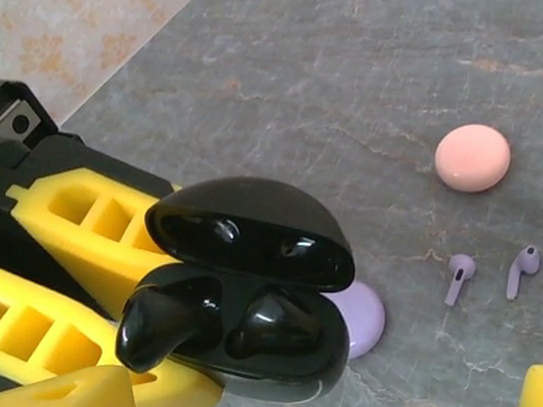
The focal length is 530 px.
Q1. If the pink disc seen at x=474, y=158 were nudged slightly to the left from the camera's view, would the pink disc seen at x=474, y=158 and the lilac disc seen at x=360, y=318 end up closer together or further apart?
A1. closer together

Q2. If the photo is revealed on screen with an upward wipe, which of the lilac disc seen at x=360, y=318 or the pink disc seen at x=474, y=158 shows up first?
A2. the lilac disc

Q3. Which of right or left would make the claim 'the pink disc seen at x=474, y=158 isn't on the gripper's ___' a lie, judging by the camera view?
A3. right

